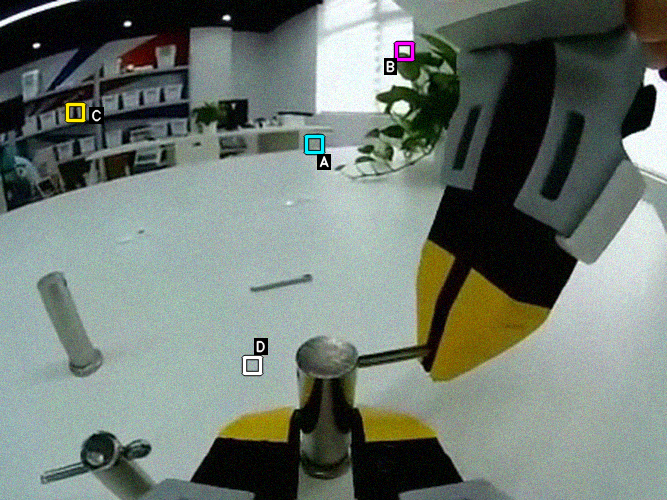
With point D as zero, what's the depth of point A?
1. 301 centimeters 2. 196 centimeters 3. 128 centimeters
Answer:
1
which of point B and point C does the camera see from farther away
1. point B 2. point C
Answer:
2
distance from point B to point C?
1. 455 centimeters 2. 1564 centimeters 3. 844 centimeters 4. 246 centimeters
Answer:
1
